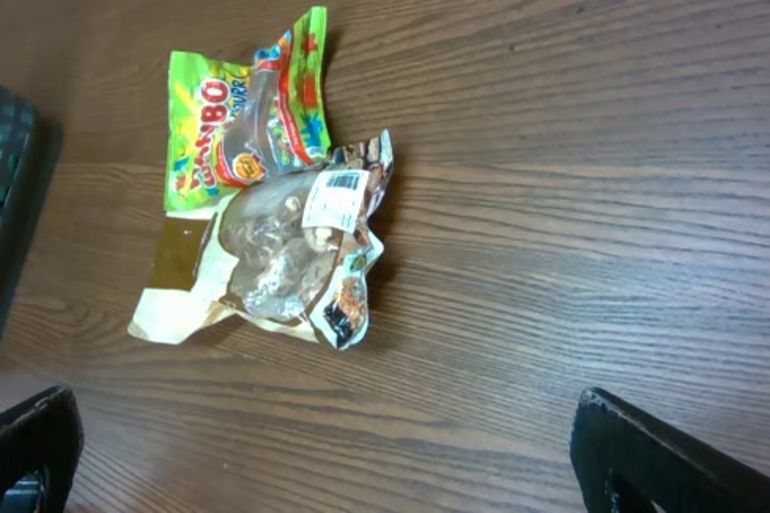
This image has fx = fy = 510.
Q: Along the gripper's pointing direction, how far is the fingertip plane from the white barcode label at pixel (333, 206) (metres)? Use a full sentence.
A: In the pointing direction, the distance still to close between the jaws and the white barcode label at pixel (333, 206) is 0.252 metres.
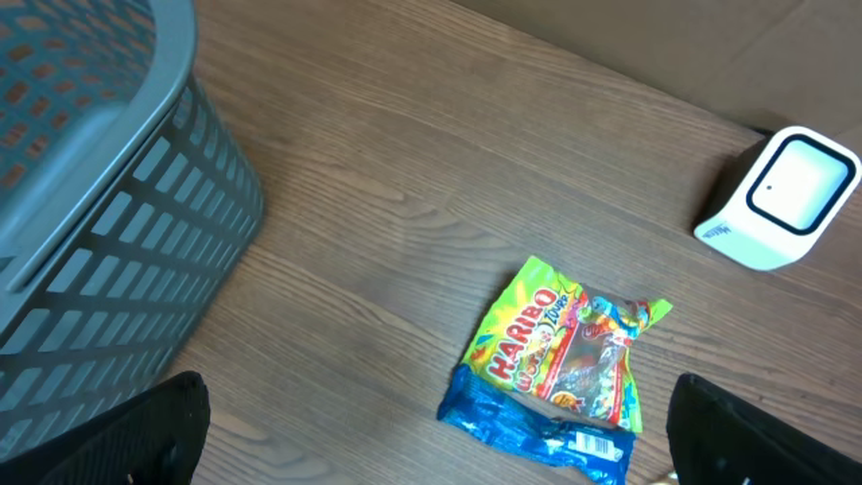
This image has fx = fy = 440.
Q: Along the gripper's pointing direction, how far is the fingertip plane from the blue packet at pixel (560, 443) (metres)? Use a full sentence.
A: In the pointing direction, the distance still to close between the jaws and the blue packet at pixel (560, 443) is 0.208 metres.
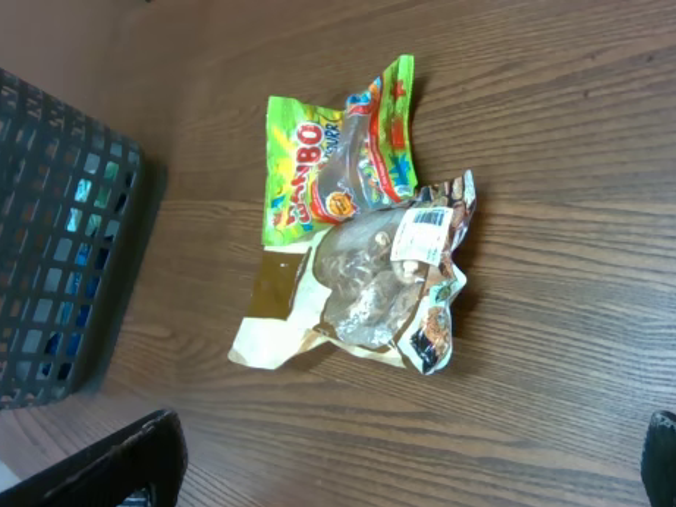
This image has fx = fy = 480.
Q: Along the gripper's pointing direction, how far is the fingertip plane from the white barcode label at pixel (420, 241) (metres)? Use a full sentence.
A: In the pointing direction, the distance still to close between the jaws and the white barcode label at pixel (420, 241) is 0.253 metres.
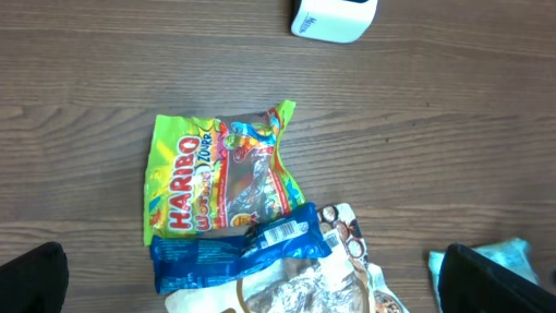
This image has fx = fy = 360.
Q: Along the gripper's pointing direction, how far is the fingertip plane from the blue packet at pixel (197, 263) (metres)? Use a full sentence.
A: In the pointing direction, the distance still to close between the jaws and the blue packet at pixel (197, 263) is 0.196 metres.
